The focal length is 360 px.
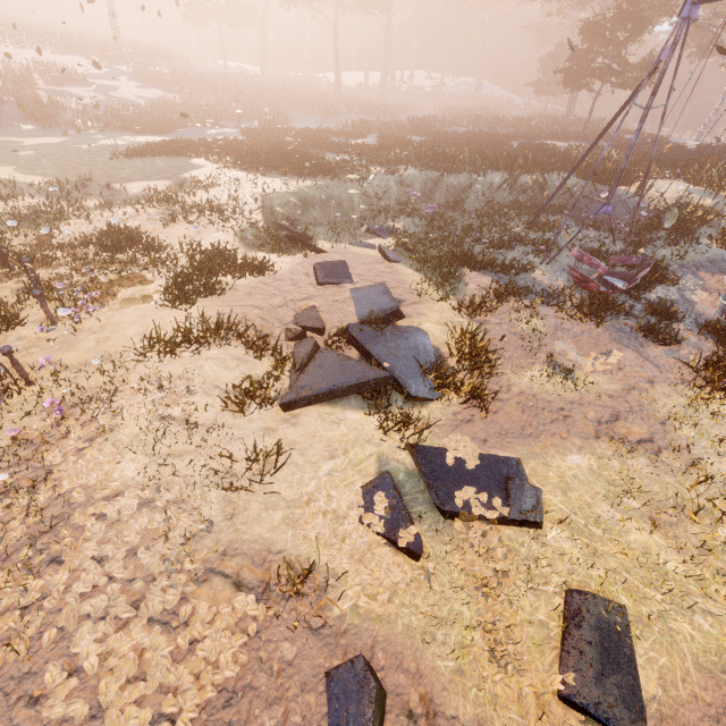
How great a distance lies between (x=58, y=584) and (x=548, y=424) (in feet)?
22.2

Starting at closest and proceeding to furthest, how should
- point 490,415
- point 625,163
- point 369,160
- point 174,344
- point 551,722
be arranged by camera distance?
1. point 551,722
2. point 490,415
3. point 174,344
4. point 625,163
5. point 369,160

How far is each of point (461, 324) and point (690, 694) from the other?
655 centimetres

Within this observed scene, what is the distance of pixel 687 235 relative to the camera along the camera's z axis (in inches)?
497

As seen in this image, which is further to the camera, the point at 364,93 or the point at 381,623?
the point at 364,93

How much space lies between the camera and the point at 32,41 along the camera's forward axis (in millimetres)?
38375

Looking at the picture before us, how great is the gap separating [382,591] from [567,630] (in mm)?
1904

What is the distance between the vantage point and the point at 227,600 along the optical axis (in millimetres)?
3904

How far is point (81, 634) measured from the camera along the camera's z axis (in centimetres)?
340

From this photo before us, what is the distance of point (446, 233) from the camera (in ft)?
43.2

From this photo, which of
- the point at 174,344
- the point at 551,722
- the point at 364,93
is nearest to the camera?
the point at 551,722

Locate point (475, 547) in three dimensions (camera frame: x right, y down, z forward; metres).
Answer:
(1.37, 2.24, 4.42)

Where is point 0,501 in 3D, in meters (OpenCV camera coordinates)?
(-4.30, 1.65, 4.31)

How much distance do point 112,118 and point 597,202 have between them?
33.0 meters

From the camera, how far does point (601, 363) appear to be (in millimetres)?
8094

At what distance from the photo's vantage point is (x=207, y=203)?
12.9 metres

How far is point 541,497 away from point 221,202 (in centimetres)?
1352

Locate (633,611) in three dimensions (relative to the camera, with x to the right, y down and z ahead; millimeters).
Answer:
(2942, 2708, 3947)

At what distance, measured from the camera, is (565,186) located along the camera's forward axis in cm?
1702

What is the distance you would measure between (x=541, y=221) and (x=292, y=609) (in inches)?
631

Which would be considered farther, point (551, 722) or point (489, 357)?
point (489, 357)

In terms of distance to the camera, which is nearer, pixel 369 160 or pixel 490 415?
pixel 490 415

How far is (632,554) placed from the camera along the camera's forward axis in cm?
431
